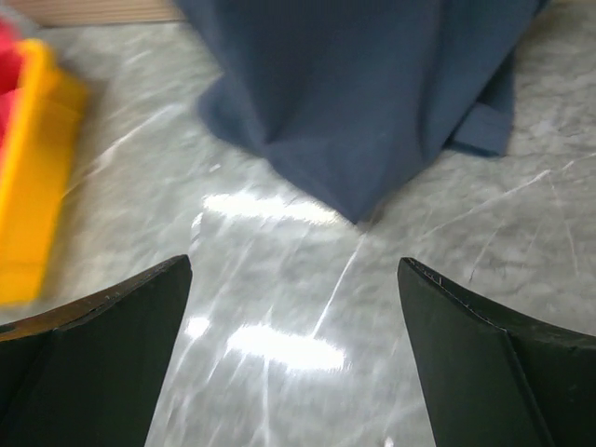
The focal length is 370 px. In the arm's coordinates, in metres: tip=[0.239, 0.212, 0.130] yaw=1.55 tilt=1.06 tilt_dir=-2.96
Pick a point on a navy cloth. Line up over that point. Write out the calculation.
Navy cloth: at (350, 92)
Where the gripper would land: (356, 271)
Gap right in the picture: about 0.013 m
Gap up in the picture: about 0.102 m
Picture right, in the arm's axes = (cos(yaw), sin(yaw)) = (cos(1.55), sin(1.55)) = (0.021, 1.000)
Picture up, in the arm's axes = (-sin(yaw), cos(yaw)) = (-1.000, 0.021)
Move = gap right * picture right + gap up * picture up = 0.013 * (0.021, 1.000) + 0.102 * (-1.000, 0.021) = (-0.102, 0.015) m
Goal = tip + move = (0.239, 0.212) + (-0.102, 0.015) = (0.137, 0.227) m
Distance to move = sqrt((-0.102)^2 + 0.015^2) = 0.103 m
Lined up already (within 0.02 m)? 0.103 >= 0.02, so no
